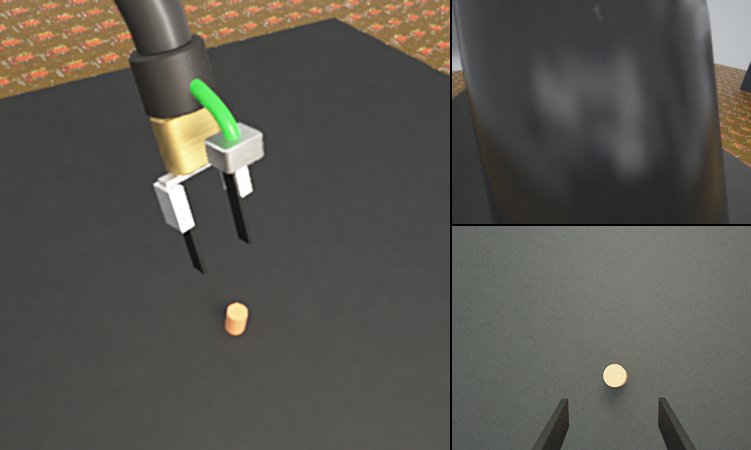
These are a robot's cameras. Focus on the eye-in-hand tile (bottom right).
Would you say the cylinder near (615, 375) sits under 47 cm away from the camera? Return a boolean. true
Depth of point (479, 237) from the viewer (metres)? Roughly 0.346 m from the viewpoint.
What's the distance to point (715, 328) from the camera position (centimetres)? About 25.3 cm.
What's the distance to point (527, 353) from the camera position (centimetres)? Around 28.9 cm.
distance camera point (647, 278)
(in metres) Around 0.283 m.
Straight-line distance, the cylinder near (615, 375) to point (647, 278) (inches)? My estimate is 5.7 in.
